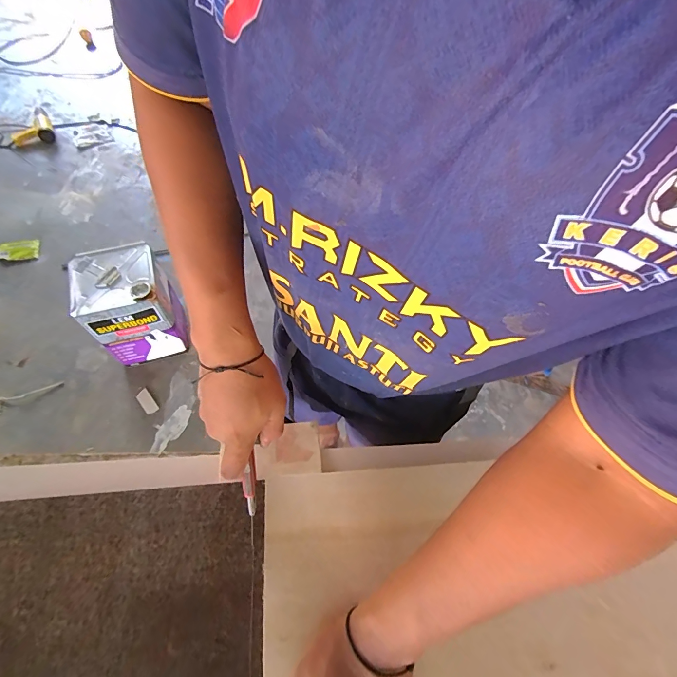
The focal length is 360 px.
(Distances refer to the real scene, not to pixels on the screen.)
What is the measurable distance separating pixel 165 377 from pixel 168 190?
43.97 inches

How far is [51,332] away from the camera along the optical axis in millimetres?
1310

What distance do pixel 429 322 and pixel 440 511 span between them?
25.1 centimetres

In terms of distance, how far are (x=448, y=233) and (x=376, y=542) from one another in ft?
1.039

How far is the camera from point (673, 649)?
337 mm

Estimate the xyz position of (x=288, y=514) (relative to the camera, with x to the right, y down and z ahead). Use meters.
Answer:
(-0.050, 0.178, 0.367)

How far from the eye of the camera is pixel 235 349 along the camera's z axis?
31.3cm

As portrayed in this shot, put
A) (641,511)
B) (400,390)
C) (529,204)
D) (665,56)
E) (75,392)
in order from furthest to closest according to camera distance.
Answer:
1. (75,392)
2. (400,390)
3. (641,511)
4. (529,204)
5. (665,56)

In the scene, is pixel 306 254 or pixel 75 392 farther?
pixel 75 392

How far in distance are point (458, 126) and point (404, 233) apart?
0.060m

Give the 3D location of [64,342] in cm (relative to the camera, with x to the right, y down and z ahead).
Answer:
(-98.1, 1.5, 129.9)

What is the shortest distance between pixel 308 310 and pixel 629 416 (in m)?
0.223

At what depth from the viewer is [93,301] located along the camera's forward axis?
103.3 cm

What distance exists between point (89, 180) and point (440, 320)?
6.723 ft

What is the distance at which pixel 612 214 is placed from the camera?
128mm

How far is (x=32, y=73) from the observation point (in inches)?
78.64

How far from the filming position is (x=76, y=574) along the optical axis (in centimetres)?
33.9

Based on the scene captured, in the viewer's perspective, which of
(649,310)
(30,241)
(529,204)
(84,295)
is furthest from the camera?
(30,241)

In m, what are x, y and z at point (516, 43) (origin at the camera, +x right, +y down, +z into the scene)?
(0.058, -0.096, 0.118)

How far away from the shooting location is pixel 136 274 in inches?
42.90

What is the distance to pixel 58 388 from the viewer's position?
1247mm

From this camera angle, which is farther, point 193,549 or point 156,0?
point 193,549

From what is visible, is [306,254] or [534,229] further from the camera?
[306,254]
